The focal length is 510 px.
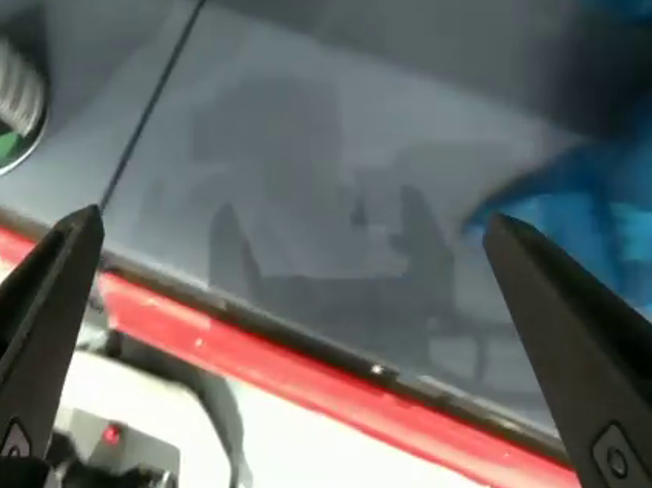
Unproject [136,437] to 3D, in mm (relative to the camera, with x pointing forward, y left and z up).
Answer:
(877, 342, -351)

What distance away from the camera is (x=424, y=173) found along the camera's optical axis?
9.25 inches

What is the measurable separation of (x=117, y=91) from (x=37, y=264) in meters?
0.16

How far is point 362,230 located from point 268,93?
7.9 cm

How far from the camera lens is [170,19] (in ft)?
0.78

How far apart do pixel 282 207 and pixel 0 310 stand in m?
0.15

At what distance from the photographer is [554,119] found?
246mm

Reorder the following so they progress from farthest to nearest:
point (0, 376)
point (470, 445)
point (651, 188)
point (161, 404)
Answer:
point (161, 404)
point (470, 445)
point (651, 188)
point (0, 376)

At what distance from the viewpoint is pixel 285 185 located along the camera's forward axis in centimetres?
22.7

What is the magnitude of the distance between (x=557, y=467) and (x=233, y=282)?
0.489 ft

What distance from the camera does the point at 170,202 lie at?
21.9 centimetres

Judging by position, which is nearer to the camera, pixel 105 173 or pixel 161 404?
pixel 105 173

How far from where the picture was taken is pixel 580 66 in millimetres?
253

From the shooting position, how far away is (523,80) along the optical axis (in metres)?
0.25

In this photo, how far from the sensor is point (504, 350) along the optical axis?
221 mm

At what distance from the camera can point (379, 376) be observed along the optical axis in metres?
0.22

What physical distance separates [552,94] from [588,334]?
0.628 ft

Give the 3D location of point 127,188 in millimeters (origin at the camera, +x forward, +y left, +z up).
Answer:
(218, 90, 25)

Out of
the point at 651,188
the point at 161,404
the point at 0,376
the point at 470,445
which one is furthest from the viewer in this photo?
the point at 161,404

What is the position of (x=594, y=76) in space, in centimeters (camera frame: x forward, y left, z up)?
(25.3, -12.5, 7.9)

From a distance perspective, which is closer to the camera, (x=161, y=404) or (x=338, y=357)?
(x=338, y=357)

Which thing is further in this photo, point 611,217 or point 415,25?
point 415,25

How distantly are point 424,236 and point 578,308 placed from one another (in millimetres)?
134
